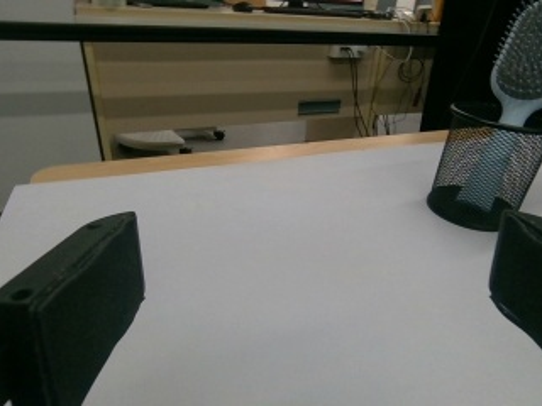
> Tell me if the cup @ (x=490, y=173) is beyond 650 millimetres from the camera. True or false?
False
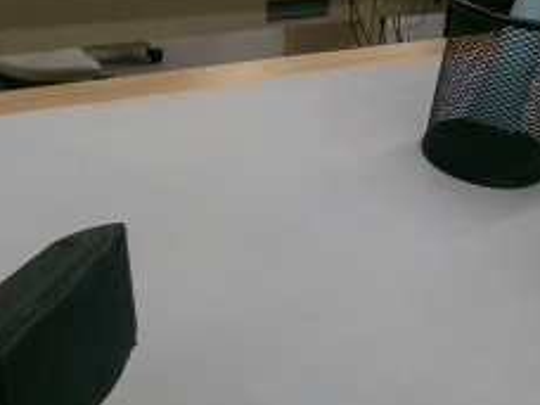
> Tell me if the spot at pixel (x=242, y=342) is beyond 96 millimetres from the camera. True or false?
True
